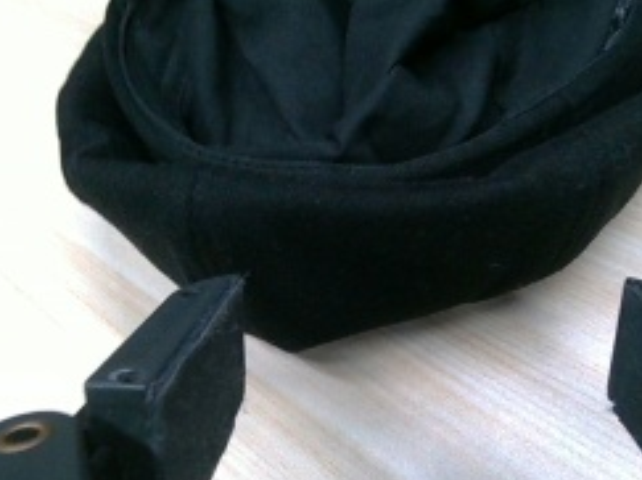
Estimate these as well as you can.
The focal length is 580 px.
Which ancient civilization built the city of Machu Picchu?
Machu Picchu was built by the Inca civilization.
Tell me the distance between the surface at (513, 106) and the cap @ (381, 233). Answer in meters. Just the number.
0.062
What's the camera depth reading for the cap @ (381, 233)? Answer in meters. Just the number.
0.125
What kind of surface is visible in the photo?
The surface is pale and has a light wood grain pattern.
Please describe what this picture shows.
The picture shows a black fabric item resembling an upturned cap on a light wood-grain surface, with dark gripper fingers visible at the lower edges.
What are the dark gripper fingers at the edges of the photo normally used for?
Grasping and holding objects.
